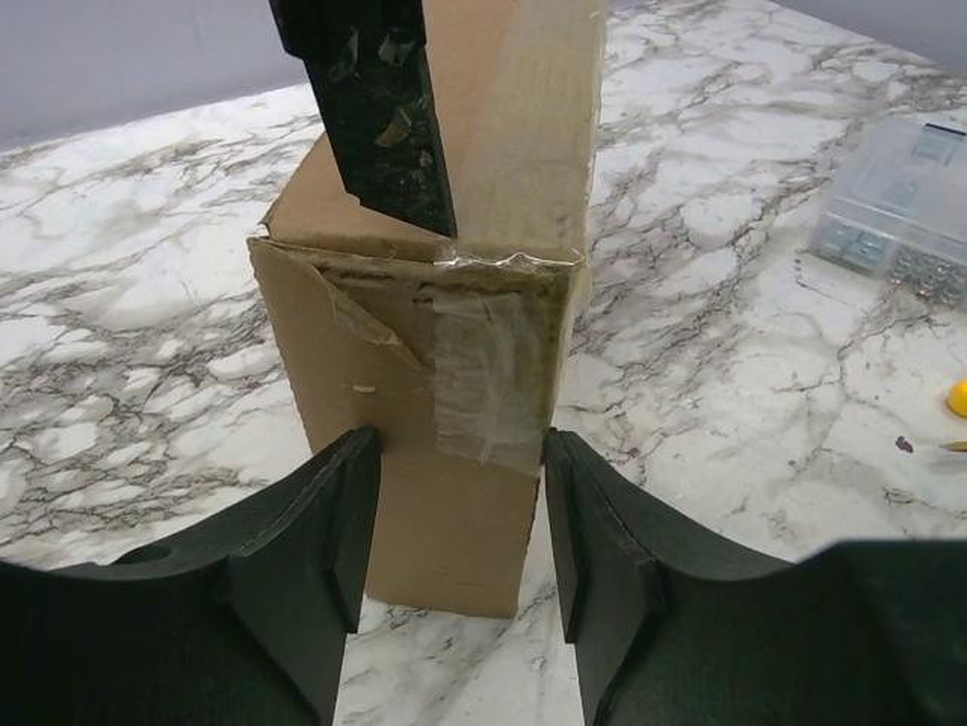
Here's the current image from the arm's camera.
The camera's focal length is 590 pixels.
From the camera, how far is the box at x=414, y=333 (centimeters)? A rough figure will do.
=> 12
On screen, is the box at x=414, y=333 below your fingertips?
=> no
